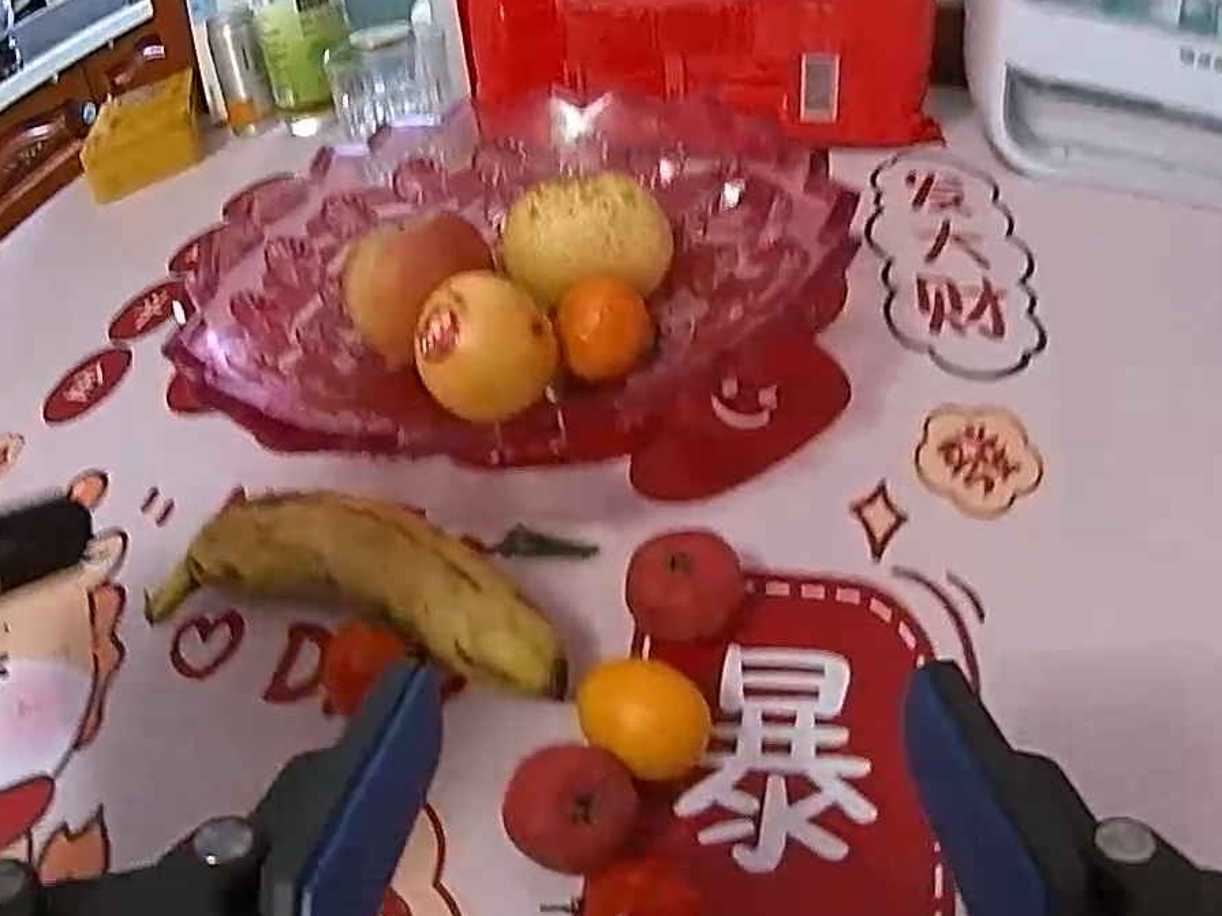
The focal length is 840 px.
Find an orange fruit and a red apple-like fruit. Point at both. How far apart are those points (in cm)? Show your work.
Orange fruit: pixel (641, 711), depth ≈ 20.6 cm
Red apple-like fruit: pixel (572, 799), depth ≈ 18.8 cm
Gap in the image plane ≈ 2.3 cm
Depth gap = 20.6 - 18.8 = 1.8 cm
Distance = √(gap in the image plane² + depth gap²) = √(2.3² + 1.8²) = 2.9 cm
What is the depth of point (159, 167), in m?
0.57
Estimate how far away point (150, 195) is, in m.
0.55
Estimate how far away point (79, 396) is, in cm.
36.6
